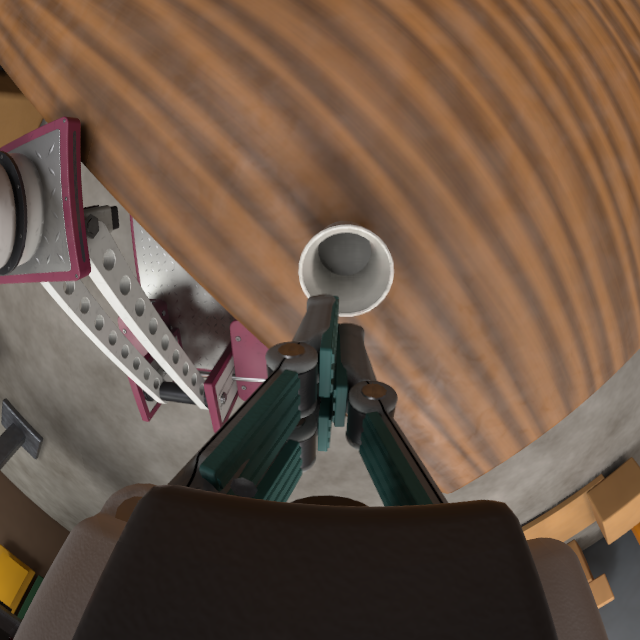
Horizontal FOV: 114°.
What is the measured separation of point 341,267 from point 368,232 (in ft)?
0.349

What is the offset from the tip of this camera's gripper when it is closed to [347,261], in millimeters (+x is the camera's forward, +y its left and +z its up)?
(206, -23, 78)

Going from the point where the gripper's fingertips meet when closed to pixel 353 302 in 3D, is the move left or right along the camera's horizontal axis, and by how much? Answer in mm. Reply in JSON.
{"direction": "right", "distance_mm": 23}

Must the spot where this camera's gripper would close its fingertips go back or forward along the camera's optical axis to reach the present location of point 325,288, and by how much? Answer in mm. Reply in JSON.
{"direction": "forward", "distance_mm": 157}

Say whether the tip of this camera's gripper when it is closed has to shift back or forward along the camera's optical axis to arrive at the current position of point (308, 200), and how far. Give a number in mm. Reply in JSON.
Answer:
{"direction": "forward", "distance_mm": 185}

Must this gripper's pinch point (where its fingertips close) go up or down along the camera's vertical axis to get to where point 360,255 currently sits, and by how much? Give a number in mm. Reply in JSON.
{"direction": "up", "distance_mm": 84}

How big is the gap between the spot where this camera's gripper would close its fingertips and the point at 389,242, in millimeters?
231

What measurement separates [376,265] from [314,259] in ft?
0.192

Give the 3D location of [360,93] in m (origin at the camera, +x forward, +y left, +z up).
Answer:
(0.266, -0.041, 0.229)

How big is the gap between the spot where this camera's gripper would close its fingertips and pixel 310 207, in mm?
230

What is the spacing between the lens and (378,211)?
317 mm

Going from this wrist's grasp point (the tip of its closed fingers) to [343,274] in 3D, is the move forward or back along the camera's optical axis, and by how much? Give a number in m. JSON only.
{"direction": "forward", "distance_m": 0.212}

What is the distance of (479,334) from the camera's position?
0.366 m

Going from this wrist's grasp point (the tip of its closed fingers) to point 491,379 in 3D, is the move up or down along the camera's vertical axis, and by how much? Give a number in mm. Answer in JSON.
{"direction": "down", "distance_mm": 66}

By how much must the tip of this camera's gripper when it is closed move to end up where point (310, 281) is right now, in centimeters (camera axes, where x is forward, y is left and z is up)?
(13.4, 1.4, 4.8)

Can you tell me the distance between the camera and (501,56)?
0.228 m

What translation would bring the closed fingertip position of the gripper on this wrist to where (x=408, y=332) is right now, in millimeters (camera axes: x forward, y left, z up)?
(239, -99, 1)

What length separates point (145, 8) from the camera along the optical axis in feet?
0.706

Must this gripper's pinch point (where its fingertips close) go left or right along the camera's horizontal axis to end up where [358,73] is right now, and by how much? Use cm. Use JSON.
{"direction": "right", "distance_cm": 3.3}

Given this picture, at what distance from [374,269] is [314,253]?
5.8 cm
